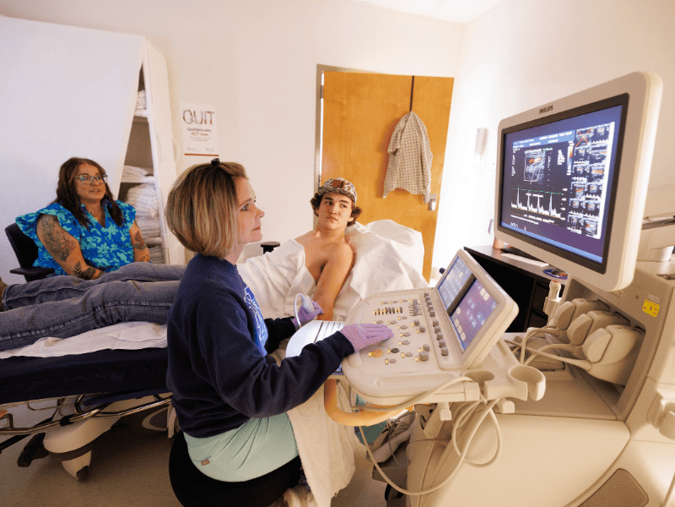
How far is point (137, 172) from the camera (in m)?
2.479
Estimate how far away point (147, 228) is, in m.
2.590
